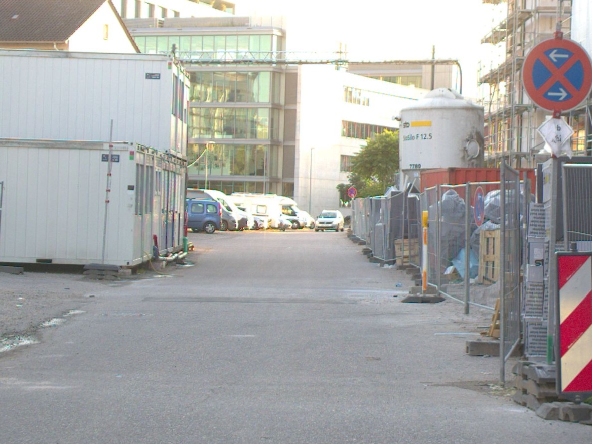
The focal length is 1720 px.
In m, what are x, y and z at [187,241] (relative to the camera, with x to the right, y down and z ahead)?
(-3.22, 0.57, 50.98)

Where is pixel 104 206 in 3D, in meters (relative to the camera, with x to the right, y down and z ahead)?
(-4.33, -0.35, 38.93)

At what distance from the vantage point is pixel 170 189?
44.5 meters

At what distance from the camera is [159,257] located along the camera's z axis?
4190 centimetres

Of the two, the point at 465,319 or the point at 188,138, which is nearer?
the point at 465,319

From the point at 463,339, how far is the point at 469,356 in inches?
91.8

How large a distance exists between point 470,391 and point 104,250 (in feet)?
80.6

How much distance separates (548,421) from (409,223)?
1437 inches

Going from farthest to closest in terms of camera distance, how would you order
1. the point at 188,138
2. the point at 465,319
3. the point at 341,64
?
the point at 341,64
the point at 188,138
the point at 465,319

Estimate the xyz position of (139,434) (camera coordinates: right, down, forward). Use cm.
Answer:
(-110, 148, 1210)

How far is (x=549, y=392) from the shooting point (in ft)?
43.3

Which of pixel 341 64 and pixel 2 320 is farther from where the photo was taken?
pixel 341 64

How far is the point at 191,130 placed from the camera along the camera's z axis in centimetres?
5098

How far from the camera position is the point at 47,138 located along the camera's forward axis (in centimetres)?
3970

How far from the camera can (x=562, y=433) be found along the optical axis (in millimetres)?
12346

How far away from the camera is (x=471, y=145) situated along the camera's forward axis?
5055 centimetres

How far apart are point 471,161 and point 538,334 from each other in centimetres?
3284

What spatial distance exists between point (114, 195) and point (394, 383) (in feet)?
78.1

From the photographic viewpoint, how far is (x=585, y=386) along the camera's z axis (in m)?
12.6

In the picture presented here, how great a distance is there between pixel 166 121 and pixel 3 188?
34.1ft

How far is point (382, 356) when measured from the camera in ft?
60.9

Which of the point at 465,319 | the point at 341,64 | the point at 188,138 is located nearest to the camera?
the point at 465,319
